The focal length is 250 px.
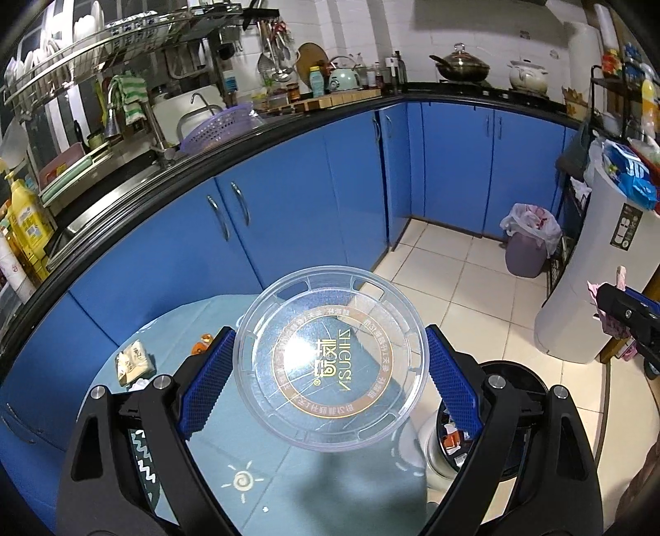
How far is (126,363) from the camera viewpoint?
0.281 m

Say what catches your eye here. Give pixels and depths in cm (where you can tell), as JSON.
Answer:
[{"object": "teal-covered table", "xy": [289, 487]}, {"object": "beige snack wrapper", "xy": [134, 363], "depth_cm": 27.9}, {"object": "clear round plastic lid", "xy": [330, 363]}, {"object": "orange scrap", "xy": [202, 344]}]

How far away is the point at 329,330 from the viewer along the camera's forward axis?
0.119 m

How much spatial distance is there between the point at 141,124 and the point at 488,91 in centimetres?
154.9

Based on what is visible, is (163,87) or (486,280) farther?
(486,280)

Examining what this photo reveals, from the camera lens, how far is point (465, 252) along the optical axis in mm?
1235

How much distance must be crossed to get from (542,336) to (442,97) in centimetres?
115.0

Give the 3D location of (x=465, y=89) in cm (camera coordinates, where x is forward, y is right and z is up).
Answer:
(99.1, 74.6, 96.3)

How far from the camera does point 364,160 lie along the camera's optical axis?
0.903 meters

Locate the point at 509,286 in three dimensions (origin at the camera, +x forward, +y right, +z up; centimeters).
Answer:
(100.2, 86.6, -9.9)

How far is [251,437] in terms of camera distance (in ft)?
0.716

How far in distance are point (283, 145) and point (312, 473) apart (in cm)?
64.6

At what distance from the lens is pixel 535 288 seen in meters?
0.947

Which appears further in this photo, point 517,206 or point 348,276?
point 517,206

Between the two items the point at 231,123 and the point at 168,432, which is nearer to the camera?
the point at 168,432

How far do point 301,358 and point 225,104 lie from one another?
107.9 centimetres

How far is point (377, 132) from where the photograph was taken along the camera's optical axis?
922mm

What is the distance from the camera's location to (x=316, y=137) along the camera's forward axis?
66.2 cm
